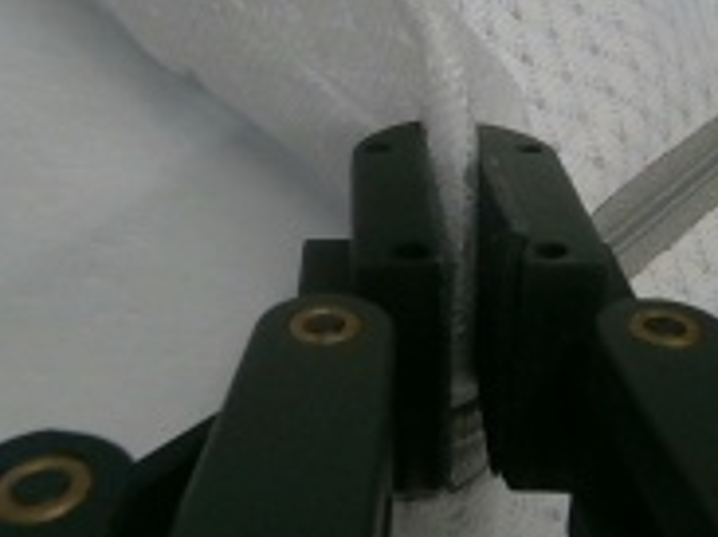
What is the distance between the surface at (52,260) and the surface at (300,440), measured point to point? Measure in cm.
Best guess: 8.0 centimetres.
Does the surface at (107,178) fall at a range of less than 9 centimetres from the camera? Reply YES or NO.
NO
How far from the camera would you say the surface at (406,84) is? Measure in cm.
I'd estimate 11.5 centimetres.
